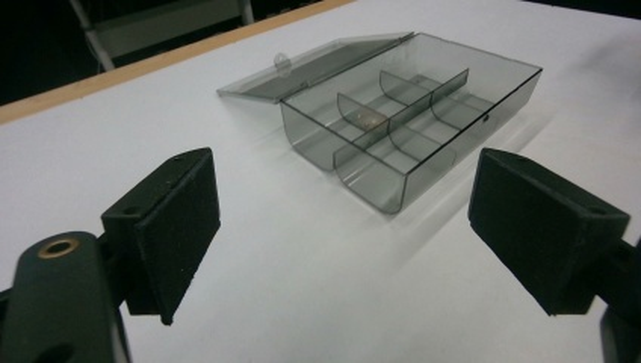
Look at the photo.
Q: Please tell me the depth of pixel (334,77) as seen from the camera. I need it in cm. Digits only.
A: 28.9
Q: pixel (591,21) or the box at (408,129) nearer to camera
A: box at (408,129)
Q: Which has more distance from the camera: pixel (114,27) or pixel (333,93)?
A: pixel (114,27)
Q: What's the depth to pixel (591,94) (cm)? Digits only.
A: 32.0
